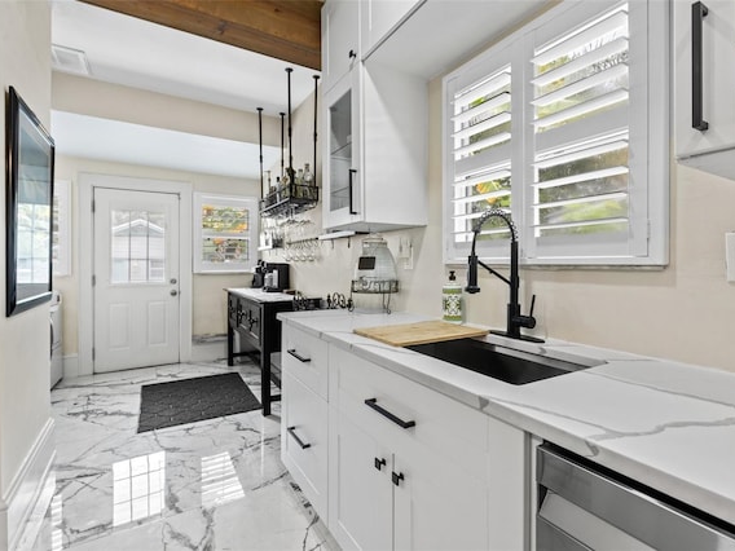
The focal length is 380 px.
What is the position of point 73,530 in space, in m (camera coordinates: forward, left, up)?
(1.71, 1.29, -1.13)

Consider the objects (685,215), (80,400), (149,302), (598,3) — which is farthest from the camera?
(149,302)

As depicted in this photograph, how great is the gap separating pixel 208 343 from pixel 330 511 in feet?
12.0

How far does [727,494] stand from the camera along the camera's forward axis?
1.48 feet

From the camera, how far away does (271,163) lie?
14.7ft

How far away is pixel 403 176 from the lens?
1.96 m

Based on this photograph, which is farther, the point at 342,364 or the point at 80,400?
the point at 80,400

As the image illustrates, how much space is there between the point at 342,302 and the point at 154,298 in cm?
294

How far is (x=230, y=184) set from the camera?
4.89m

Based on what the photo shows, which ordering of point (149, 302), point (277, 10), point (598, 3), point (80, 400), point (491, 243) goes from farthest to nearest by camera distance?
point (149, 302)
point (80, 400)
point (277, 10)
point (491, 243)
point (598, 3)

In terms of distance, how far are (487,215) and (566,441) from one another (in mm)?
1011

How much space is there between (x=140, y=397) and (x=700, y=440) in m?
3.90

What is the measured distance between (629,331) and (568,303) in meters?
0.21

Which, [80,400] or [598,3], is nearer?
[598,3]

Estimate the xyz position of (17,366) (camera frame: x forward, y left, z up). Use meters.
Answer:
(1.79, 1.61, -0.42)

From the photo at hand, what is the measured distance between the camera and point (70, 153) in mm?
3994

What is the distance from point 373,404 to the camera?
121 centimetres

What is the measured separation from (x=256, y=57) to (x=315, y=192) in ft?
3.51

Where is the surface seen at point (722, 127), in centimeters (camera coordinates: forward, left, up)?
(70, -68, 28)

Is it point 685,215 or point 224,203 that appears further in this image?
point 224,203

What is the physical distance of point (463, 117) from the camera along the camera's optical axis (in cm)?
173

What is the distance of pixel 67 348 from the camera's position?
161 inches

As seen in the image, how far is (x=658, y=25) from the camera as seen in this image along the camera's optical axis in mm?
1060
